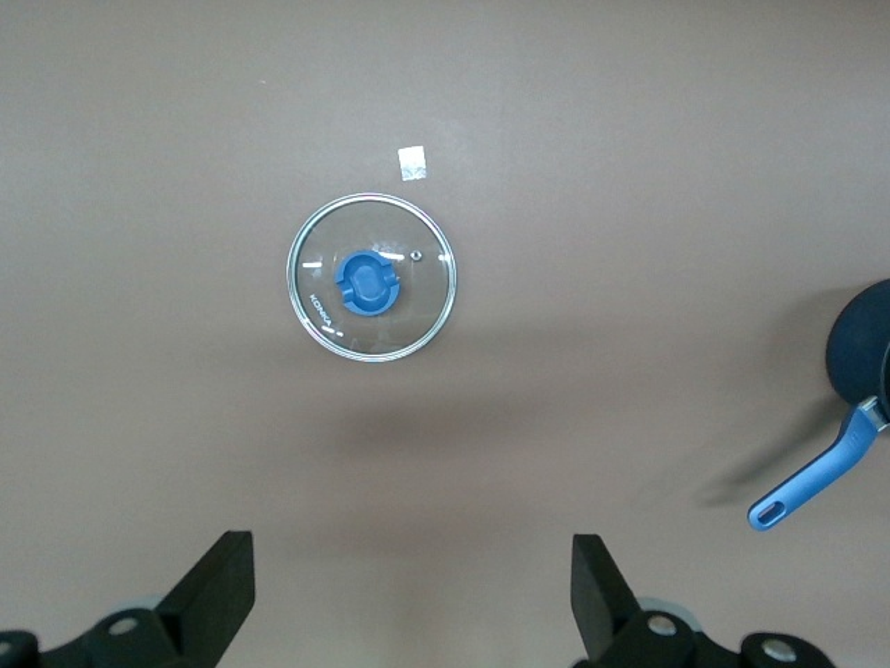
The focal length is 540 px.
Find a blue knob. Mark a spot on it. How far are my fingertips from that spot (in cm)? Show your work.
Where the fingertips would meet: at (415, 544), depth ≈ 16.4 cm
Blue knob: at (366, 277), depth ≈ 50.2 cm
Forward = object depth - fingertip depth = 50.2 - 16.4 = 33.8 cm
Right of the fingertips ≈ -6.7 cm
Down from the fingertips ≈ -12.0 cm
Straight-line distance = sqrt(forward^2 + right^2 + down^2) = sqrt(33.8^2 + (-6.7)^2 + (-12.0)^2) = 36.5 cm
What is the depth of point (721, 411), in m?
0.601
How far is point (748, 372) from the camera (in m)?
0.593
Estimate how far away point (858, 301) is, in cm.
57.2
